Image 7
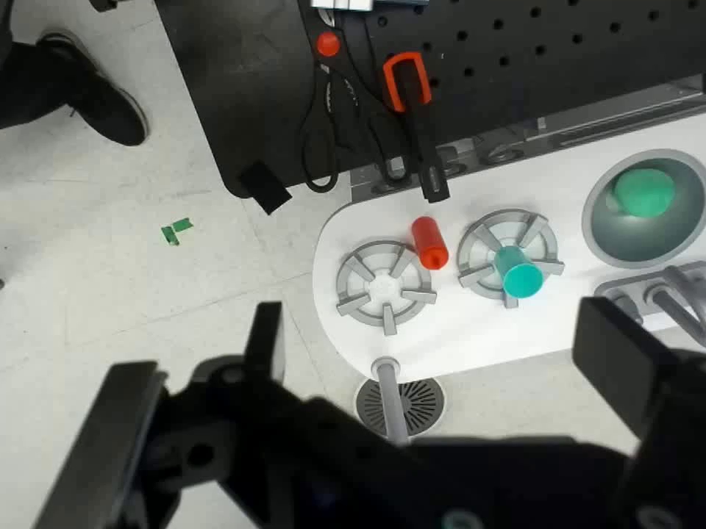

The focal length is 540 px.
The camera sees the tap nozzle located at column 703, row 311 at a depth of 63.8 cm.
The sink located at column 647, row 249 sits 77.3 cm from the camera.
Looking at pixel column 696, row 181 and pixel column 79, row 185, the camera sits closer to pixel column 696, row 181.
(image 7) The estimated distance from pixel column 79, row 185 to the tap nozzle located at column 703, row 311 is 120.5 cm.
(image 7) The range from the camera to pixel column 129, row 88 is 112.6 cm.
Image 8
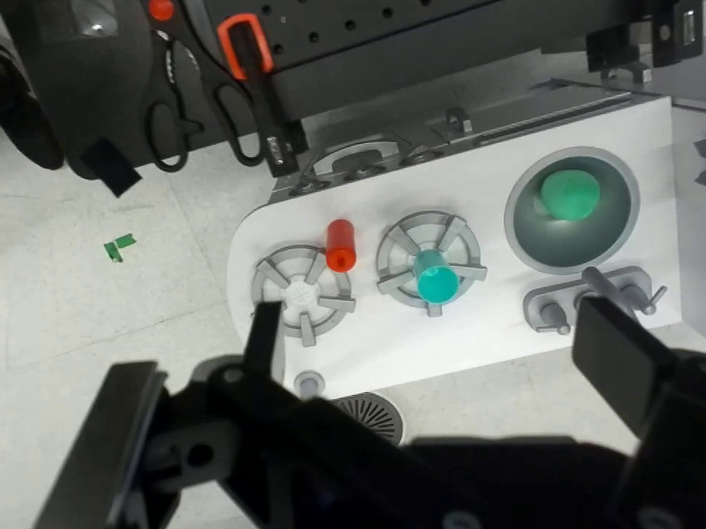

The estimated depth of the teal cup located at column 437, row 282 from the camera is 65.0 cm.
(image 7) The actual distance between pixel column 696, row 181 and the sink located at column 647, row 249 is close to 10.7 cm.
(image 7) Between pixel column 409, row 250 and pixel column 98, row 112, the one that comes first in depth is pixel column 409, row 250.
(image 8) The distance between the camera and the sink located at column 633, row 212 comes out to 70.6 cm.
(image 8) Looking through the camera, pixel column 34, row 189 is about 117.2 cm away.
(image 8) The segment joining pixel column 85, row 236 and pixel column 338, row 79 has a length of 102.4 cm.
